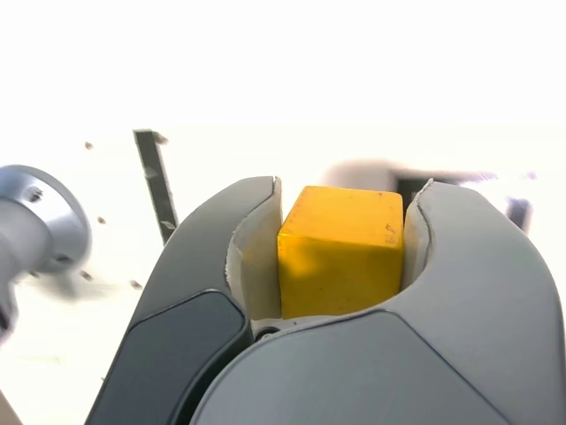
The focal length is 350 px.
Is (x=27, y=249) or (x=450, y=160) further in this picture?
(x=27, y=249)

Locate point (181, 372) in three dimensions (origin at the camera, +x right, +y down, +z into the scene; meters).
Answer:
(-0.017, 0.028, 0.061)

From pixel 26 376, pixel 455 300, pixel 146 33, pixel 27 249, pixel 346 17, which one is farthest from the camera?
pixel 26 376

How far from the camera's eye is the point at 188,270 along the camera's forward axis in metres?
0.081

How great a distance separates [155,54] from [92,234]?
169mm

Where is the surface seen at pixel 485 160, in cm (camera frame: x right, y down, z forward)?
(13.9, -3.5, 23.1)

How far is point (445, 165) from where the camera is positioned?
0.236 m

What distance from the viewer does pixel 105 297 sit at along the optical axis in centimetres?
34.0

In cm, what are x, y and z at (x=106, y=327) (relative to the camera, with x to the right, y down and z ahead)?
(-18.3, 12.0, 36.0)

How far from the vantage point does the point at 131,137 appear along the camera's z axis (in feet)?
0.854

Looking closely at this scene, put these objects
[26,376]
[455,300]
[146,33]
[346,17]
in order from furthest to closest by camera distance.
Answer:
[26,376] > [146,33] > [346,17] > [455,300]

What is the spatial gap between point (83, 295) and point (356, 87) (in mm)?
320

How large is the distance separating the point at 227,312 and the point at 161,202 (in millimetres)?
231

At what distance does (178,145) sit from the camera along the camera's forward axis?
10.15 inches

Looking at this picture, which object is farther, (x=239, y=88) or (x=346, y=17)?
(x=239, y=88)

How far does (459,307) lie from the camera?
62 millimetres

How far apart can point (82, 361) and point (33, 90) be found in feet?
0.980

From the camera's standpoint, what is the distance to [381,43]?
8.25 inches

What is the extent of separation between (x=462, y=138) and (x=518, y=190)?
5.7cm

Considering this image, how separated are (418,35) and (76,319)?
40.2 centimetres

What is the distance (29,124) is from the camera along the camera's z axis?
268 millimetres

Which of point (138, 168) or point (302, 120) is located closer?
point (302, 120)

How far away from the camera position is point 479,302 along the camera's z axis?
0.062 meters
